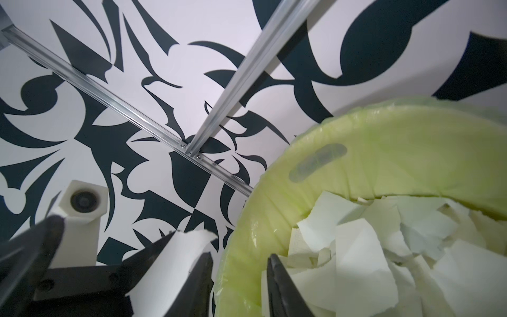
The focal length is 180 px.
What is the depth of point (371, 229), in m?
0.204
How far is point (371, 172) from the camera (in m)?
0.218
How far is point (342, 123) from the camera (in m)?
0.192
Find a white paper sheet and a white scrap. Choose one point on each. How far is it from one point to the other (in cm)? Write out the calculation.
White paper sheet: at (335, 210), depth ≈ 25.4 cm
White scrap: at (367, 292), depth ≈ 18.4 cm
Difference in the image plane ≈ 6.0 cm
Depth difference = 25.4 - 18.4 = 7.0 cm
Distance = √(difference in the image plane² + depth difference²) = √(6.0² + 7.0²) = 9.2 cm
